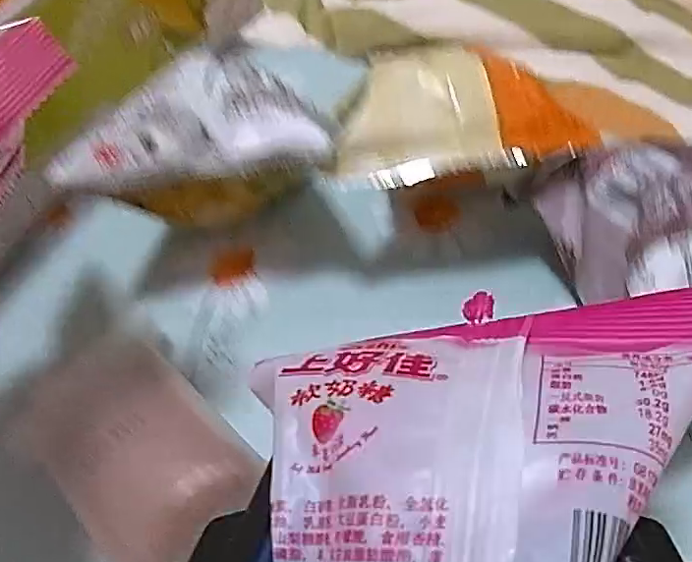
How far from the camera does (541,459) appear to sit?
0.080 m

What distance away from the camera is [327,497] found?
8.6 cm

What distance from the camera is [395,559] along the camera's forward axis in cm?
7.7

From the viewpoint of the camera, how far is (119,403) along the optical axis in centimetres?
20.5

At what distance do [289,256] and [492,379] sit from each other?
7.48 inches

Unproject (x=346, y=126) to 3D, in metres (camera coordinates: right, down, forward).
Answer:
(-0.001, -0.059, 0.224)

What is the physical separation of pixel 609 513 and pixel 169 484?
6.01 inches

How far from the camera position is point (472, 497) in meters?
0.079

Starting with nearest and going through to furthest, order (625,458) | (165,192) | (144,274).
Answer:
(625,458) < (165,192) < (144,274)

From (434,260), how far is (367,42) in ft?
1.595

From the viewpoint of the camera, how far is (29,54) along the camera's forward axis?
15.9cm

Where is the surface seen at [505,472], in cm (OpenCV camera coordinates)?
(2.2, 2.7, 8.0)

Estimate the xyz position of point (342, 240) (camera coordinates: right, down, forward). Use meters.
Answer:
(-0.002, -0.019, 0.276)

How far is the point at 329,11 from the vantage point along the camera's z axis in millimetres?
701

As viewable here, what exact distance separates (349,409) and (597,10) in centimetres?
71.3

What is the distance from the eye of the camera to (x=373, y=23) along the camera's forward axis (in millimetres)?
670

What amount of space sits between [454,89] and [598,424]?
17.1cm

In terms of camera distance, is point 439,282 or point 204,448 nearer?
point 204,448

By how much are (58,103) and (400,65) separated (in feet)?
0.609

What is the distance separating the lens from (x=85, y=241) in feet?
1.005

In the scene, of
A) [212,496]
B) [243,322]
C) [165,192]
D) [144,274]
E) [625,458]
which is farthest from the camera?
[144,274]

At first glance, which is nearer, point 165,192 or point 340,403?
point 340,403

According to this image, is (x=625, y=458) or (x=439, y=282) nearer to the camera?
(x=625, y=458)
